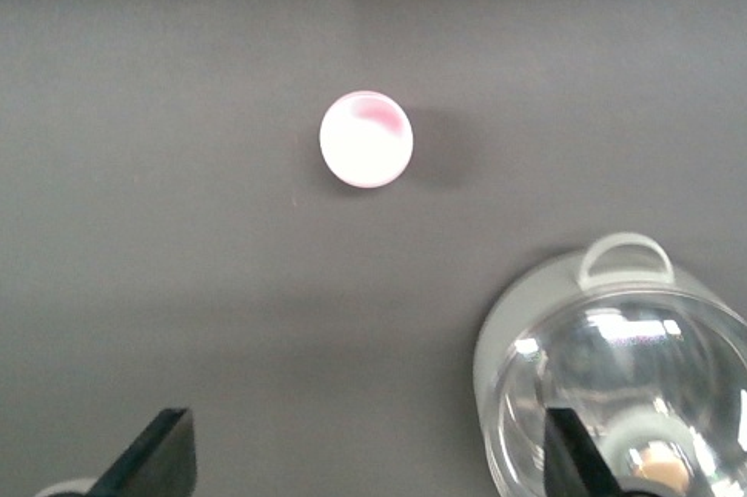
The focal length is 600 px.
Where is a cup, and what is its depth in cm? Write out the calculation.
Pixel: (365, 137)
Edge pixels: (366, 91), (366, 188)
Span in the image = 188 - 91 = 97 px
True span ≈ 8.6 cm
Depth = focal length × true span / span in the image = 600 × 8.6 / 97 = 53.2 cm
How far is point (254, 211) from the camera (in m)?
0.600
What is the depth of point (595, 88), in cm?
55.7
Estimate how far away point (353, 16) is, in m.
0.562
